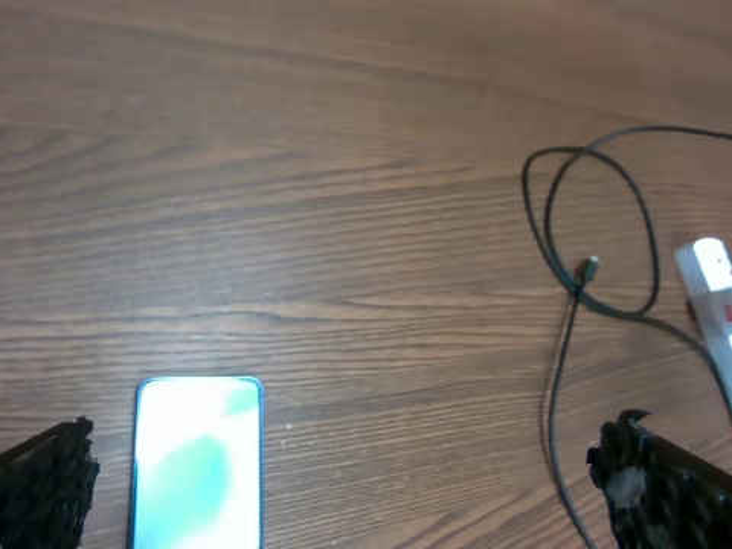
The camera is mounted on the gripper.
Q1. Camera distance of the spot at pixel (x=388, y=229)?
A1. 40.7 cm

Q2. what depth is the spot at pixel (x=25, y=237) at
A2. 28.1 cm

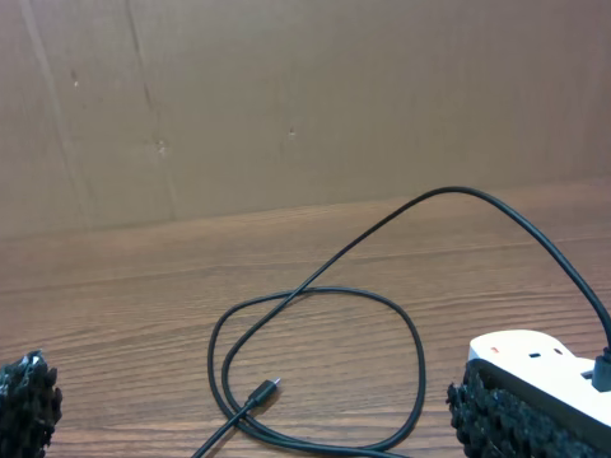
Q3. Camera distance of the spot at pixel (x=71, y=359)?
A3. 36.8 cm

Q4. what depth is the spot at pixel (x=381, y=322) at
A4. 39.0 cm

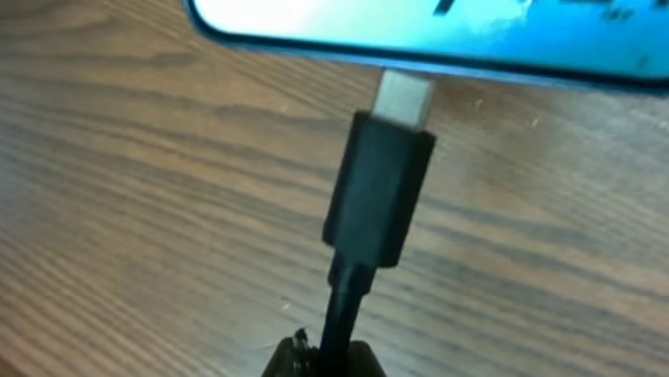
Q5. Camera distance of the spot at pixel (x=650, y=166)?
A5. 19.7 cm

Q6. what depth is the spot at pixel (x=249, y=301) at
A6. 24.9 cm

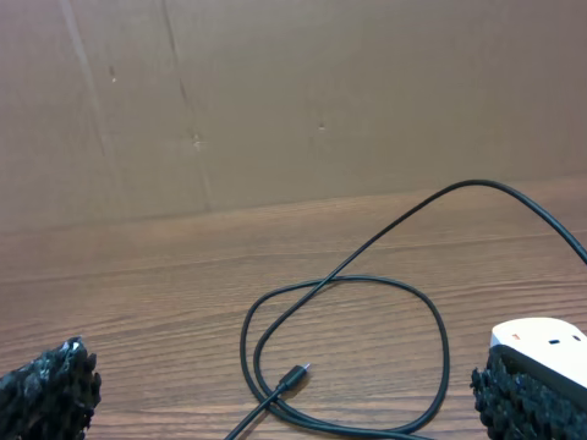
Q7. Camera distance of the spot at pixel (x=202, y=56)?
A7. 55.7 cm

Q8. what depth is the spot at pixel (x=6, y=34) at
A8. 55.3 cm

